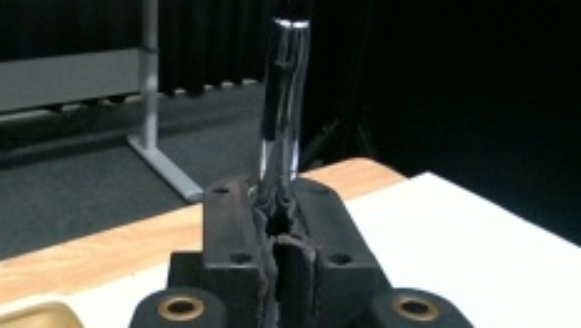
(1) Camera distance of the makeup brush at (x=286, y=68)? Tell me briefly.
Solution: It's 0.09 metres away.
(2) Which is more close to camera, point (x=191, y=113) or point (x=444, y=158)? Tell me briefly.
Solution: Point (x=444, y=158) sits closer.
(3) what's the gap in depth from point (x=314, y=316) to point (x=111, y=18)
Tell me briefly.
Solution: 1.93 metres more distance.
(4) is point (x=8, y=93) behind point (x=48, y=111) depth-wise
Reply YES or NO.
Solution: NO
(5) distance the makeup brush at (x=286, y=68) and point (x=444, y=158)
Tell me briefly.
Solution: Around 1.37 metres.
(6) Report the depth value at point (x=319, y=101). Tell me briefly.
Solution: Depth: 1.63 metres.
